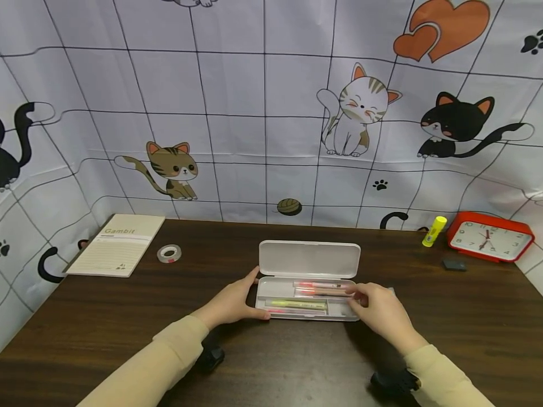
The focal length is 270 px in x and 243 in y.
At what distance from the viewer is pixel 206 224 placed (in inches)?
28.69

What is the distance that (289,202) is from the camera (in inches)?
26.71

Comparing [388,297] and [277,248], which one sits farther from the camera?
[277,248]

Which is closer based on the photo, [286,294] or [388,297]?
[388,297]

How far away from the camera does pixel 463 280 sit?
570mm

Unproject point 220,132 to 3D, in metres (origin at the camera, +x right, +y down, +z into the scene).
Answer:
(-0.106, -0.165, 0.572)

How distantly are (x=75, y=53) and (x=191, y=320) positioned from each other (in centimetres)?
54.8

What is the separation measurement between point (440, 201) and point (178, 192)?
644 mm

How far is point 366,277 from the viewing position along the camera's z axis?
569 mm

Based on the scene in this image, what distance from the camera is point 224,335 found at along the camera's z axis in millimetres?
489

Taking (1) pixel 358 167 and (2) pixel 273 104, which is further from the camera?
(1) pixel 358 167

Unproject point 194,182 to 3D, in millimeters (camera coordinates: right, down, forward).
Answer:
(-183, -55, 661)

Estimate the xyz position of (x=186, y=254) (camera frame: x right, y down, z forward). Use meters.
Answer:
(-0.198, 0.130, 0.641)

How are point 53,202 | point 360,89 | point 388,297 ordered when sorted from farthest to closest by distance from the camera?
point 53,202, point 360,89, point 388,297

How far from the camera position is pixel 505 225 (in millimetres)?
577

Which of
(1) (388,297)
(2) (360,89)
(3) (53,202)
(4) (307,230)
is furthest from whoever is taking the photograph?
(4) (307,230)

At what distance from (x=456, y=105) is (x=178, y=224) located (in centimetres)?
67.7

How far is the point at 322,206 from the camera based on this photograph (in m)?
0.684

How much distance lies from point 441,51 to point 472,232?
1.440 ft

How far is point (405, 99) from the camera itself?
1.678 ft

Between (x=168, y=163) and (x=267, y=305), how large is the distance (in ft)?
1.332

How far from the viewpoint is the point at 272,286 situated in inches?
21.82

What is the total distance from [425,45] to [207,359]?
641 mm
